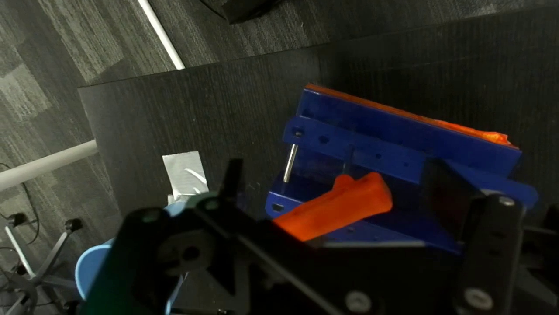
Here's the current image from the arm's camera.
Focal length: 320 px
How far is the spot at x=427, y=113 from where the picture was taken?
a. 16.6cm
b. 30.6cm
b.
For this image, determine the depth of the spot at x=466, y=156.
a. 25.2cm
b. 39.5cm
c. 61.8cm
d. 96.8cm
a.
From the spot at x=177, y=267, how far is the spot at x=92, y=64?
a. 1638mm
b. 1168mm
a.
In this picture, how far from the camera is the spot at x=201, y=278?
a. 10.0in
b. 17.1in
b.
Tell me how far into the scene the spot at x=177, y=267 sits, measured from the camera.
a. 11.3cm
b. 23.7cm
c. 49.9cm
a.
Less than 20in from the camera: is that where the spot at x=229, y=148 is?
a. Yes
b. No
a.
